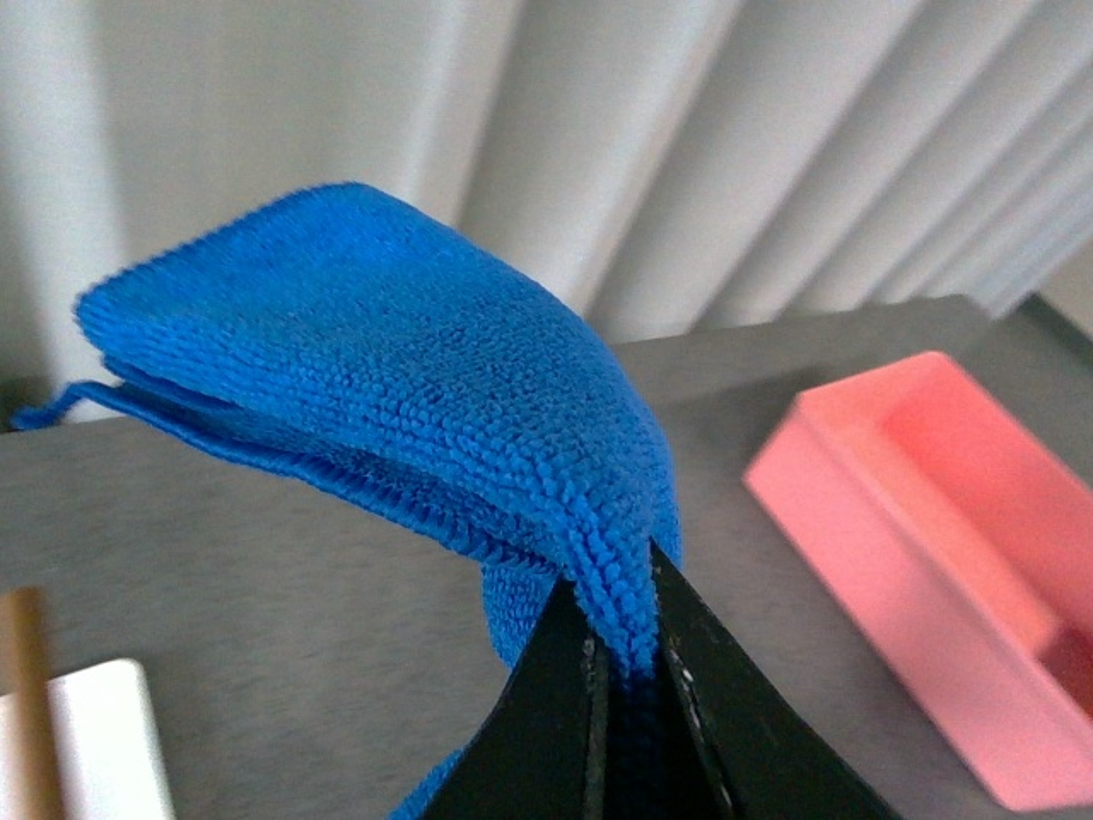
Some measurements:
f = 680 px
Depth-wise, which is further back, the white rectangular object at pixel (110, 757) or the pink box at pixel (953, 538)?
pink box
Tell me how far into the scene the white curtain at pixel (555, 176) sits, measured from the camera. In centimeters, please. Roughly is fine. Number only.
48
